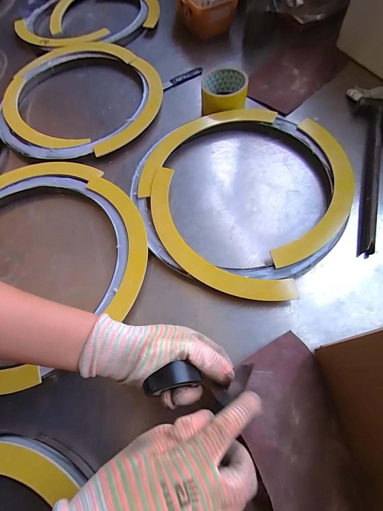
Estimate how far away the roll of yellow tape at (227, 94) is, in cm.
46.9
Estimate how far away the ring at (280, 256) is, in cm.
39.1
